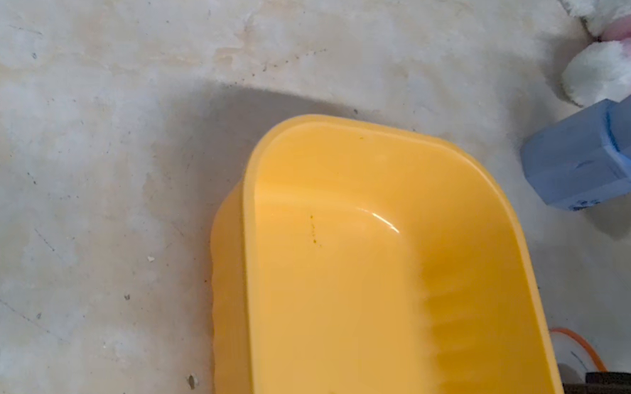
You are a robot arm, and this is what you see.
Determine whether the point at [290, 94] is located at a distance greater than 20 centimeters from the camera.
(a) No (b) Yes
(b)
Depth to the point at [232, 310], please.
(a) 10 centimeters (b) 20 centimeters
(b)
What's the camera depth reading for the point at [181, 194]?
(a) 37 centimeters (b) 26 centimeters (c) 18 centimeters (d) 12 centimeters
(b)
Is the camera closer to the point at [72, 315] than to the point at [624, 94]?
(a) Yes (b) No
(a)
Measure the straight-line distance from the point at [232, 310] to the point at [624, 94].
(a) 65 centimeters (b) 41 centimeters
(b)
How far do you reckon the point at [290, 94] is from the point at [181, 194]?
(a) 11 centimeters (b) 3 centimeters (c) 6 centimeters
(a)
Let me know whether the point at [370, 279] is farther from the camera than 60 centimeters.
(a) No (b) Yes
(a)
Kindly provide the distance between the point at [342, 135] and the point at [370, 279].
(a) 18 centimeters (b) 9 centimeters (c) 36 centimeters (d) 70 centimeters
(b)
